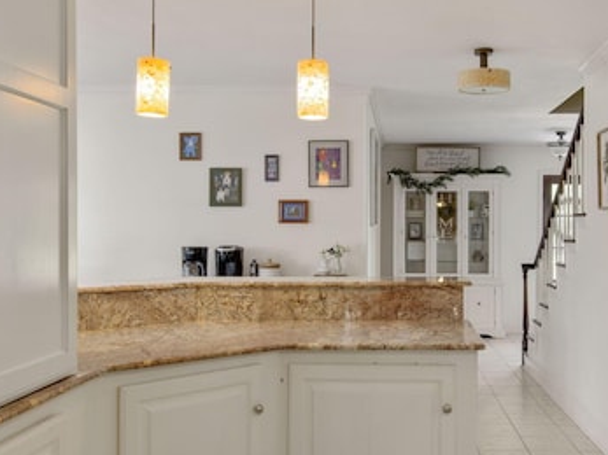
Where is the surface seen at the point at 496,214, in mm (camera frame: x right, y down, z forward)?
(2505, -171, 8735)

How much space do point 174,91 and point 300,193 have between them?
4.49ft

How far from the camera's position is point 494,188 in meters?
8.77

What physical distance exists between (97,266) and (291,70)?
245 centimetres

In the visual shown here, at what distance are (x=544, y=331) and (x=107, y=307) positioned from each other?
421 centimetres

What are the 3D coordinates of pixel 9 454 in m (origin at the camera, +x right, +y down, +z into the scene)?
(-0.63, 0.50, 1.61)

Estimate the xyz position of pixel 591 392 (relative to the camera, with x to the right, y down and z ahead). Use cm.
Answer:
(190, 110, 437)

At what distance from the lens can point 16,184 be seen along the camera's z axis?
5.53 feet

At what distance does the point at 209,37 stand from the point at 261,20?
1.83 feet

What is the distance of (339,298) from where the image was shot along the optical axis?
294 cm

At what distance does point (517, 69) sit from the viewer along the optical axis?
4884mm

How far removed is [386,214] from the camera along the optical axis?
912 cm

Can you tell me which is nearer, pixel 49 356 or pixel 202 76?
pixel 49 356

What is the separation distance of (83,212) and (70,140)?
14.4ft

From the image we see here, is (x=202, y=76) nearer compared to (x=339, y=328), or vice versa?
(x=339, y=328)

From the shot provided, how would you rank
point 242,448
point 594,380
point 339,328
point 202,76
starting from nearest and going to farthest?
1. point 242,448
2. point 339,328
3. point 594,380
4. point 202,76

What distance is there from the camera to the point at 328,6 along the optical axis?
145 inches

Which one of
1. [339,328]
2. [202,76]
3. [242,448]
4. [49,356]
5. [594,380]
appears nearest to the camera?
[49,356]

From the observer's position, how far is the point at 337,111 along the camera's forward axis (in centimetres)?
586

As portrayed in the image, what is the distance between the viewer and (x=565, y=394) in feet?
16.5

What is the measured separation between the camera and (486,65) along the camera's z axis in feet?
14.7

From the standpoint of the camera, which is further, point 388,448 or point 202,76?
point 202,76

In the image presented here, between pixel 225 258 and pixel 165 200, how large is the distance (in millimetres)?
765
